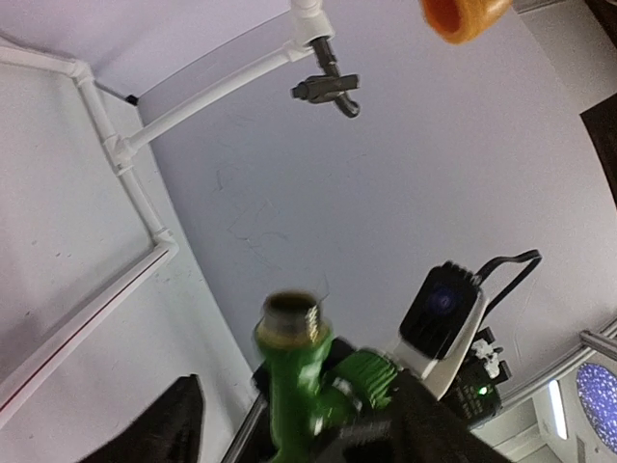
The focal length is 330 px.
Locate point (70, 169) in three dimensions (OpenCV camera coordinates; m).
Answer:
(-0.333, -0.081, 0.393)

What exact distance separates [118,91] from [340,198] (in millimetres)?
579

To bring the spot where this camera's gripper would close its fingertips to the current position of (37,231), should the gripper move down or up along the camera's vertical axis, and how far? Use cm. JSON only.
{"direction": "up", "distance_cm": 4.5}

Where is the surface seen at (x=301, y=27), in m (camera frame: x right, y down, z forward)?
(0.001, -0.219, 0.319)

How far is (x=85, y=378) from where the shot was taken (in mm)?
274

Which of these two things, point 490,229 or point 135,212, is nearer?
point 135,212

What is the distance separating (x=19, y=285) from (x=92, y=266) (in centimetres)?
12.3

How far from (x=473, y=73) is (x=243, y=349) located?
80.1 cm

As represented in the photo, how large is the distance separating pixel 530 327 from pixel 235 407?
0.654 m

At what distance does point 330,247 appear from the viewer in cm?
66.4

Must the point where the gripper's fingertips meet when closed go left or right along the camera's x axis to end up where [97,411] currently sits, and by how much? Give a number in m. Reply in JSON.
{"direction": "left", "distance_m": 0.215}

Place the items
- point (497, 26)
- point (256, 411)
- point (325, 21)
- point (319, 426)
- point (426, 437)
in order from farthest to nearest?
point (497, 26), point (256, 411), point (325, 21), point (319, 426), point (426, 437)

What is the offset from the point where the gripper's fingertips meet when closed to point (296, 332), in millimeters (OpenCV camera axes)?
(-2, -16, 13)

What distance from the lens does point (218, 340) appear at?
59.5 cm

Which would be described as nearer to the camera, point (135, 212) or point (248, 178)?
point (135, 212)

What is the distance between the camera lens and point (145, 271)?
460 mm

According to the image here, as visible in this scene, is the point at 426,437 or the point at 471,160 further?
the point at 471,160

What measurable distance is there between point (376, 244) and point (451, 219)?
168mm

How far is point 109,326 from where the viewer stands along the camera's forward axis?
35.1 centimetres

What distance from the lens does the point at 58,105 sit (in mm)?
401

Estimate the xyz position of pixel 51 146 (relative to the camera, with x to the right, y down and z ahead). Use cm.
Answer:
(-35.2, -11.2, 36.4)

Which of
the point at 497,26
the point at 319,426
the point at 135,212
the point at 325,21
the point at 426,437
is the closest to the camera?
the point at 426,437

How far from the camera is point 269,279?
67.5 centimetres

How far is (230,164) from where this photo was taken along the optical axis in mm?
689

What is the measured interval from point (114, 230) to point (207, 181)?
27.9 centimetres

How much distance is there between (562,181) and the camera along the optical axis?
0.592 meters

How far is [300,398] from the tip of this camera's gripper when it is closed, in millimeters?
23
